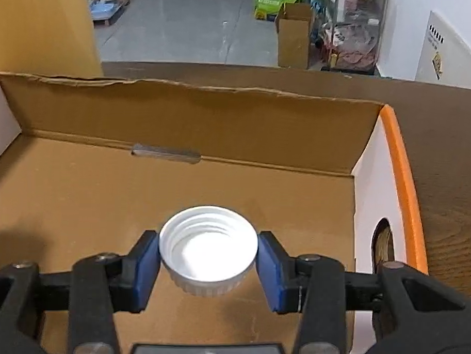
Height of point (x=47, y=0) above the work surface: 11 cm
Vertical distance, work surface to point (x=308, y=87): 0 cm
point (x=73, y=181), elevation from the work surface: 0 cm
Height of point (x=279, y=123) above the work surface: 4 cm
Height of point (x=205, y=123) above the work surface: 4 cm
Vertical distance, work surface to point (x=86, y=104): 4 cm
